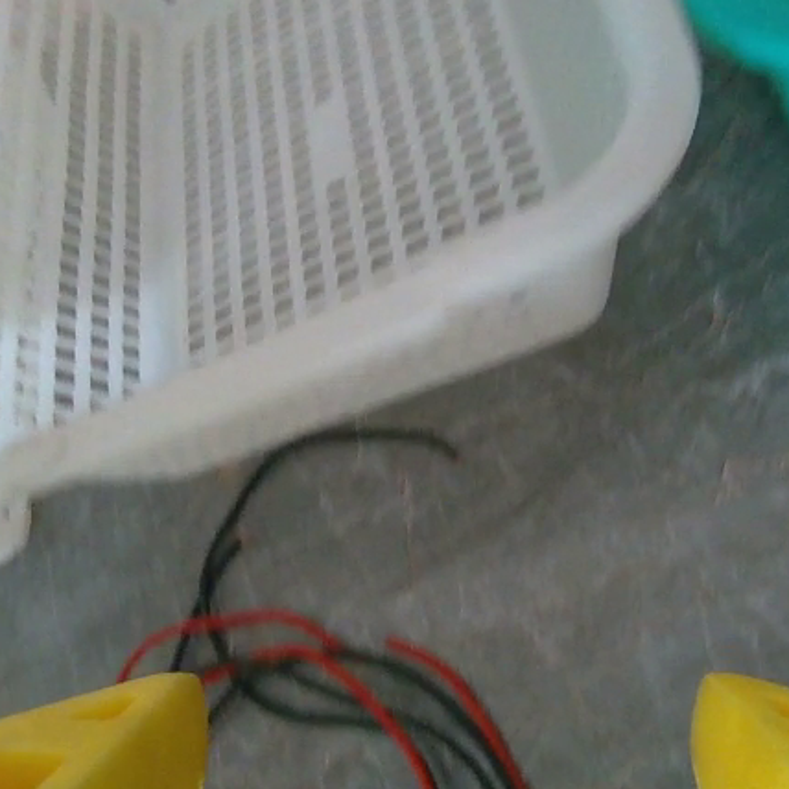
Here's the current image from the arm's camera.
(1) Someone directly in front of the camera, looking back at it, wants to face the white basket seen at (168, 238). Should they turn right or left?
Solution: Right
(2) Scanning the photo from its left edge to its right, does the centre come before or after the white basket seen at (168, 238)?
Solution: After
